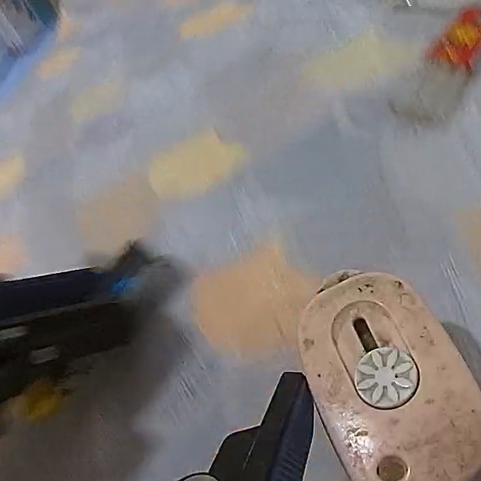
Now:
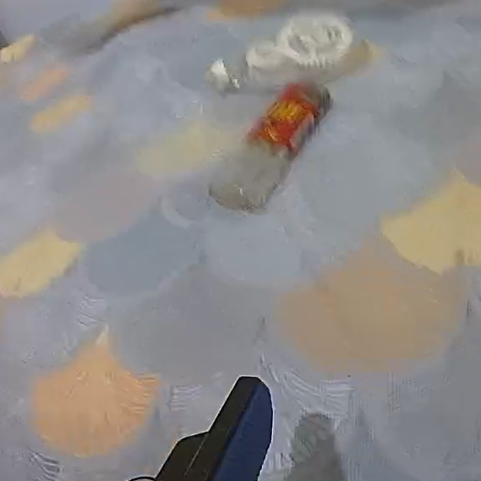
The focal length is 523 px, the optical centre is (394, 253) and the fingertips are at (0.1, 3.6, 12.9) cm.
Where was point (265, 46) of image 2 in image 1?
out of view
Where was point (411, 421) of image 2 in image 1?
out of view
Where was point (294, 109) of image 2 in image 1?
[471, 31]
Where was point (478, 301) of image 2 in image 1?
out of view
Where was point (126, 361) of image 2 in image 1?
[298, 263]
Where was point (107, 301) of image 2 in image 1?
[277, 204]
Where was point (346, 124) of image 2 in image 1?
out of view
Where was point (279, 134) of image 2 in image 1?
[458, 55]
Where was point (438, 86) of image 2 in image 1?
out of view
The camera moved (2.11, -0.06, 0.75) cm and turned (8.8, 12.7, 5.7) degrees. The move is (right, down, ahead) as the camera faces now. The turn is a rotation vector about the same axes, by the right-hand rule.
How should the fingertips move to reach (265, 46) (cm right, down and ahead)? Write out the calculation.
Same point in image 1: out of view, so can't triangulate
Depth ≈ 25.0 cm
Right of the camera ≈ -6.7 cm
Down from the camera ≈ -10.7 cm
From the fingertips = (right, down, depth) − fingertips = (-6.7, -10.7, 25.0) − (0.1, 3.6, 12.9) = (-6.8, -14.3, 12.1) cm
Between the fingers? no
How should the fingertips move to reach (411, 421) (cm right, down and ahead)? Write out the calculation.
Same point in image 1: out of view, so can't triangulate
Depth ≈ 13.5 cm
Right of the camera ≈ 0.5 cm
Down from the camera ≈ 4.5 cm
From the fingertips = (right, down, depth) − fingertips = (0.5, 4.5, 13.5) − (0.1, 3.6, 12.9) = (0.4, 0.9, 0.6) cm
Between the fingers? yes
